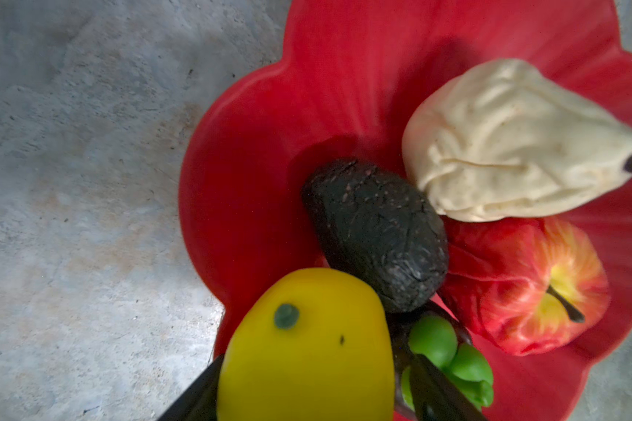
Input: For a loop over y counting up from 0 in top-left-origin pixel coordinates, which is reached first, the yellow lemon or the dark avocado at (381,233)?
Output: The dark avocado.
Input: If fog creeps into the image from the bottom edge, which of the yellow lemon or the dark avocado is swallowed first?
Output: The yellow lemon.
